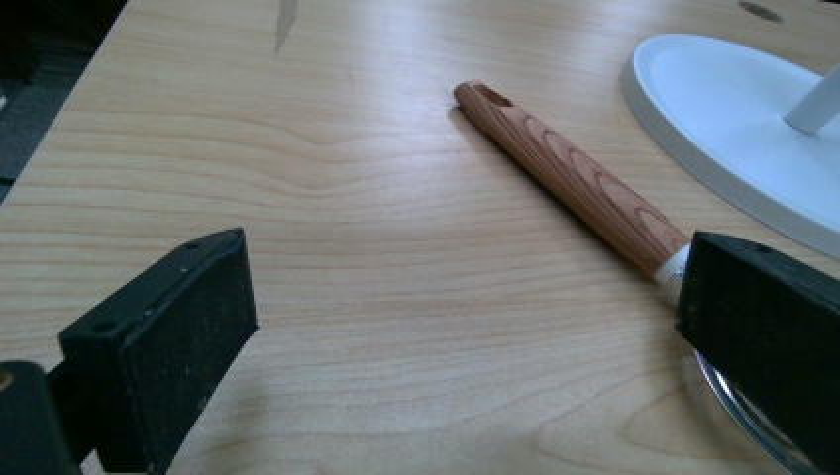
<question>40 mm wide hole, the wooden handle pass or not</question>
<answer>Yes.</answer>
